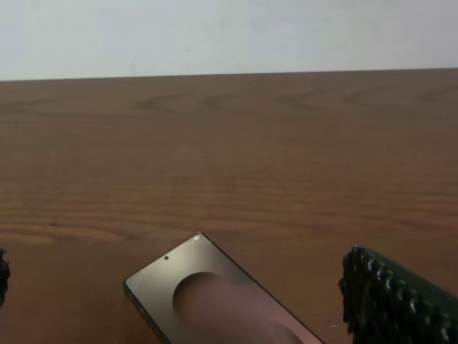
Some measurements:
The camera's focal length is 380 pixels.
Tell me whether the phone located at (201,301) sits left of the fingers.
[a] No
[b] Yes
a
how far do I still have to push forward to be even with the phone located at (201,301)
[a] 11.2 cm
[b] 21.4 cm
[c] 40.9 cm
a
